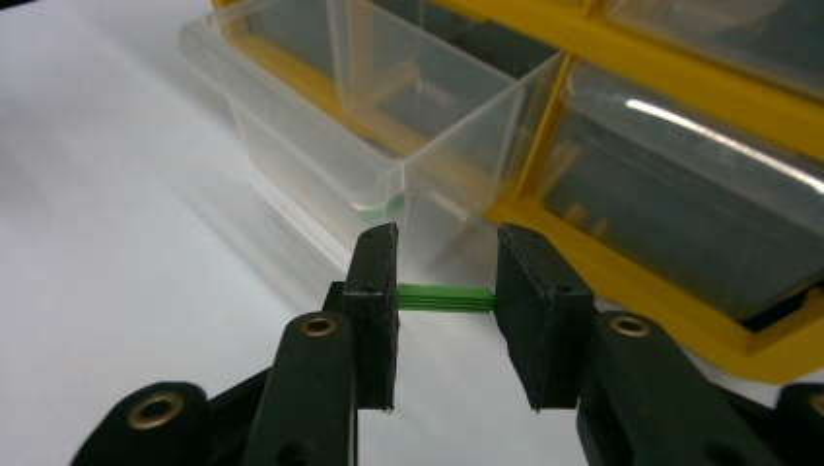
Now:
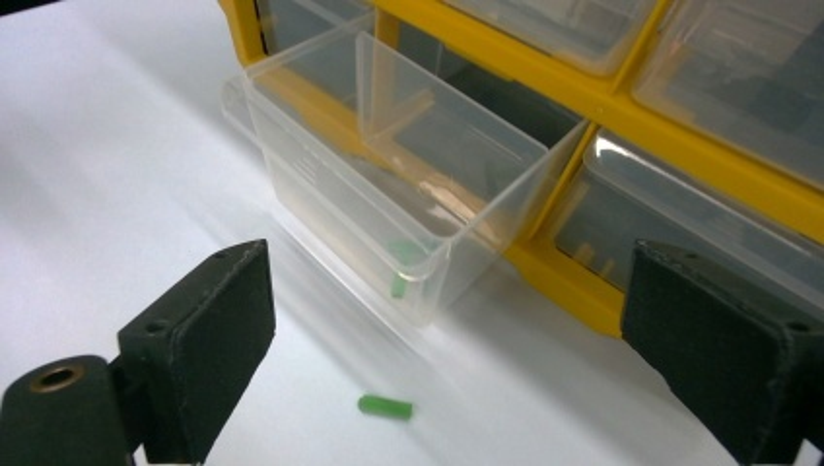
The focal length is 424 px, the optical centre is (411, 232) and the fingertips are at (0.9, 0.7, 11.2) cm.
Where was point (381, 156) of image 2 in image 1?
[364, 124]
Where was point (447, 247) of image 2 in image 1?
[400, 170]
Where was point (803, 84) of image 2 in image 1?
out of view
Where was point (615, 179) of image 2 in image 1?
[593, 113]
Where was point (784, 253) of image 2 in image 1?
[782, 179]
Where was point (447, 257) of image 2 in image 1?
[403, 183]
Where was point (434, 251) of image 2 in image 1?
[385, 173]
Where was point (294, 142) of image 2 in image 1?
[247, 78]
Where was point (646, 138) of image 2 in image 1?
[622, 62]
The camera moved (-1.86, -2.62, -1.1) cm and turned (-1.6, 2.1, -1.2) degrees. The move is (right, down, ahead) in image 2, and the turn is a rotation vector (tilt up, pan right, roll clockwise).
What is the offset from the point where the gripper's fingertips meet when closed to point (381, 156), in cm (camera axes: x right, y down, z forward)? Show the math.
Same point in image 1: (364, 124)
Lens distortion: small
With the camera's turn undone = (364, 124) rotated by (1.6, -2.1, 1.2) degrees = (350, 110)
Disparity in y = 110 - 156 = -46 px
Pixels from centre = 110 - 232 = -122 px
Depth = (focal length · move down - pixels from centre · move ahead) / disparity = (424 · (-2.62) - (-122) · (-1.1)) / (-46) = (-1110.88 - 134.2) / (-46) = -1245.08 / (-46) = 27.1 cm
Right of the camera = (x - centre x) · depth / focal length = (381 - 411) · 27.1 / 424 = -1.9 cm
Down from the camera = (y - centre y) · depth / focal length = (156 - 232) · 27.1 / 424 = -4.9 cm
From the fingertips = (right, down, depth) - fingertips = (-1.9, -4.9, 27.1) - (0.9, 0.7, 11.2) = (-2.8, -5.6, 15.9) cm
Would closing now pinch that exact spot? no
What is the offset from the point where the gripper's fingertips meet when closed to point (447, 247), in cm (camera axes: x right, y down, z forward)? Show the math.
Same point in image 1: (400, 170)
Lens distortion: small
With the camera's turn undone = (400, 170) rotated by (1.6, -2.1, 1.2) degrees = (386, 157)
Disparity in y = 157 - 247 = -90 px
Pixels from centre = 157 - 232 = -75 px
Depth = (focal length · move down - pixels from centre · move ahead) / disparity = (424 · (-2.62) - (-75) · (-1.1)) / (-90) = (-1110.88 - 82.5) / (-90) = -1193.38 / (-90) = 13.3 cm
Right of the camera = (x - centre x) · depth / focal length = (447 - 411) · 13.3 / 424 = 1.1 cm
Down from the camera = (y - centre y) · depth / focal length = (247 - 232) · 13.3 / 424 = 0.5 cm
From the fingertips = (right, down, depth) - fingertips = (1.1, 0.5, 13.3) - (0.9, 0.7, 11.2) = (0.2, -0.2, 2.1) cm
Would closing now pinch that exact spot? no
